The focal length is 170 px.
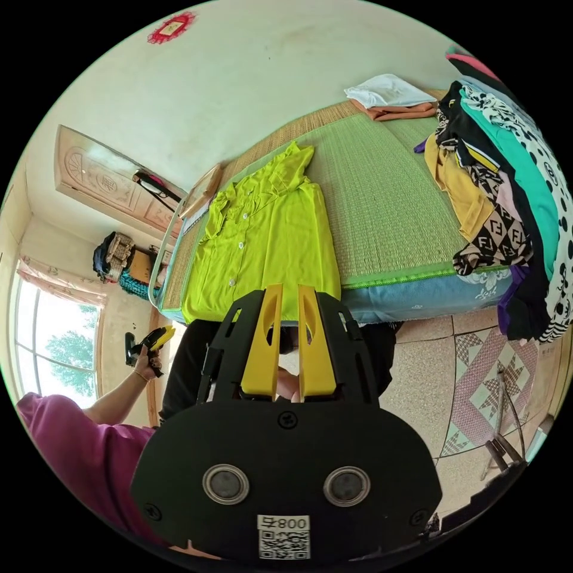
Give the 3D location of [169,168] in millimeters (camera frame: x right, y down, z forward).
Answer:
(-878, -936, 878)

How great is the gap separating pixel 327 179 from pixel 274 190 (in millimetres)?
176

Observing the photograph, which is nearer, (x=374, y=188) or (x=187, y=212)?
(x=374, y=188)

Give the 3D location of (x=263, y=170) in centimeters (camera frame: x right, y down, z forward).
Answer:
(-9.2, -52.5, 61.1)

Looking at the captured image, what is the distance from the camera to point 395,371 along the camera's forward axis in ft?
1.93

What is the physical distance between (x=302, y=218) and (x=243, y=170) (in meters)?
0.63

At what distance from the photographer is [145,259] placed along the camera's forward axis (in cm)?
186.7

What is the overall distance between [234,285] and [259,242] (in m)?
0.14

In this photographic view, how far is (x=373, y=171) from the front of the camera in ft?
1.05

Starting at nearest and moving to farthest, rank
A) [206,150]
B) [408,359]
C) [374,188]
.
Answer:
[374,188], [408,359], [206,150]

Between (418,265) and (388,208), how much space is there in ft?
0.46

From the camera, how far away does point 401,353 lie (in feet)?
1.95

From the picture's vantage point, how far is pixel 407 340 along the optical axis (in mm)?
594

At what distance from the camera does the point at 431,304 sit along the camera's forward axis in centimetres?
24.8

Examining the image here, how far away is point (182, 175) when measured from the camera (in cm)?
96.3

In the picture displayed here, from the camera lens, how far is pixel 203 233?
0.77 metres

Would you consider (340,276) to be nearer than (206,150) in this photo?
Yes

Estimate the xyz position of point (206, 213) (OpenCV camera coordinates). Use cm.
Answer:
(-44.6, -44.5, 83.4)

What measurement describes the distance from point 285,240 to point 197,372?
0.43m

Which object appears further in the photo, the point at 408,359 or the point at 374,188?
the point at 408,359

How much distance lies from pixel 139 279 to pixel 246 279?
2.32 meters

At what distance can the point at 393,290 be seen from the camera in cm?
25.2

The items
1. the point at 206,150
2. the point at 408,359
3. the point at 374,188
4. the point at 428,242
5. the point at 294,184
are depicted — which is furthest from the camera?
the point at 206,150
